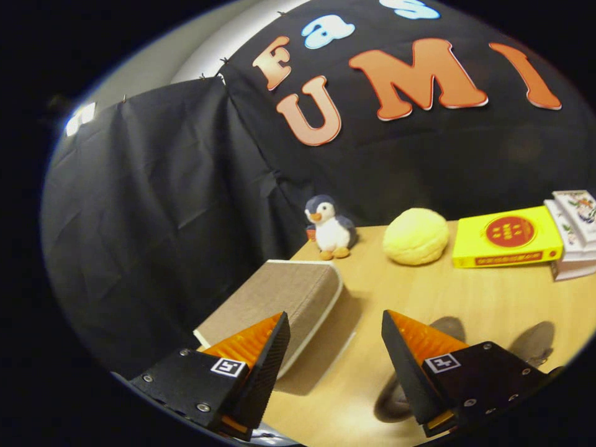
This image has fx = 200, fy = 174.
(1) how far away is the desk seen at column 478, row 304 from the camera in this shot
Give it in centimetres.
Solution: Depth: 24.1 centimetres.
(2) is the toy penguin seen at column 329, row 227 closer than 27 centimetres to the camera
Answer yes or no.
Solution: No
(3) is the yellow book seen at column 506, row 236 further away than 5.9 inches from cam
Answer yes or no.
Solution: Yes
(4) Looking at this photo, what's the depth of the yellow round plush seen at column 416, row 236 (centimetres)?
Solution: Maybe 40.8 centimetres.
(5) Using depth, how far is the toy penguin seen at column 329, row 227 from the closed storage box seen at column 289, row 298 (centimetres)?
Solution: That's roughly 36.9 centimetres.
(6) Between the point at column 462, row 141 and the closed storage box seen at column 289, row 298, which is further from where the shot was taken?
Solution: The point at column 462, row 141 is deeper.
